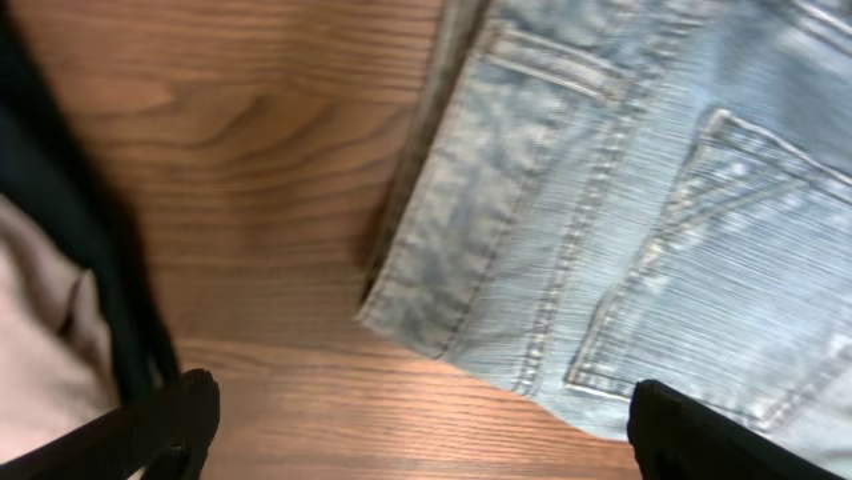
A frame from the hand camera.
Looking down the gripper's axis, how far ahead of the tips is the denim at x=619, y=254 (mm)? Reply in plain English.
Along the tool axis, the denim at x=619, y=254 sits beyond the tool tip by 120 mm.
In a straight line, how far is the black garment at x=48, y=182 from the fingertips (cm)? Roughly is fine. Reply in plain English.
The black garment at x=48, y=182 sits 17 cm from the gripper's fingertips.
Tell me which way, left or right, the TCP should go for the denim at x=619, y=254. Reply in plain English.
For alignment with the denim at x=619, y=254, the direction of travel is right.
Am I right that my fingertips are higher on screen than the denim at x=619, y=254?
No.
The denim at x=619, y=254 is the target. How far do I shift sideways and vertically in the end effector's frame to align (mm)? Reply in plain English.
The in-plane displacement from the gripper axis to the denim at x=619, y=254 amounts to 96 mm to the right and 28 mm down.
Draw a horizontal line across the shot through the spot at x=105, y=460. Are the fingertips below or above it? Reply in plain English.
In the shot, the fingertips are above the spot at x=105, y=460.
